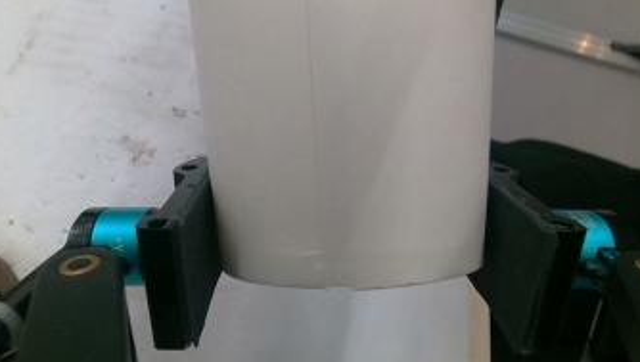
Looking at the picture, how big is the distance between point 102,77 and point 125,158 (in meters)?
0.056

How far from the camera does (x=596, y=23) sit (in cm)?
122.0

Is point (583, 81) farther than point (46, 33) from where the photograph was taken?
Yes

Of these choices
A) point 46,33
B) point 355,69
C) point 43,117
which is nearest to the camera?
point 355,69

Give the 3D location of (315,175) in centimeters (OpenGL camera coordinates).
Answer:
(-0.1, 0.1, -6.4)

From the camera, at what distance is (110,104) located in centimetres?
22.2

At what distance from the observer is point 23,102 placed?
0.707ft

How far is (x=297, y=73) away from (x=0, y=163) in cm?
20.7

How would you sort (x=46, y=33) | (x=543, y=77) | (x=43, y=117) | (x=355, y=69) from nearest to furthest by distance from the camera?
(x=355, y=69), (x=43, y=117), (x=46, y=33), (x=543, y=77)

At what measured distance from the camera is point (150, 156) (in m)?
0.211

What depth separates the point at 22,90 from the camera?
0.219 m

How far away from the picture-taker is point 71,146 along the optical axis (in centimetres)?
20.8

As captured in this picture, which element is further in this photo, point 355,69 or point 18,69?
point 18,69

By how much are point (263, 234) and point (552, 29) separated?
138.9 cm

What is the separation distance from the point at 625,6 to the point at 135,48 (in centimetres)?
149.7

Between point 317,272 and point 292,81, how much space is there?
0.030 metres

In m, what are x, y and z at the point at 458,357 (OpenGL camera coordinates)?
(0.062, -0.079, -0.187)

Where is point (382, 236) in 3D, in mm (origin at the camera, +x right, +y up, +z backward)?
(10, -9, -66)

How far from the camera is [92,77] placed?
8.99 inches

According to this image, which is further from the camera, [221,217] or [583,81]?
[583,81]

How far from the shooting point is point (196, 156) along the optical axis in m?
0.213

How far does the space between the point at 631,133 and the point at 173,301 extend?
4.191 feet

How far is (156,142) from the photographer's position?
0.215 metres
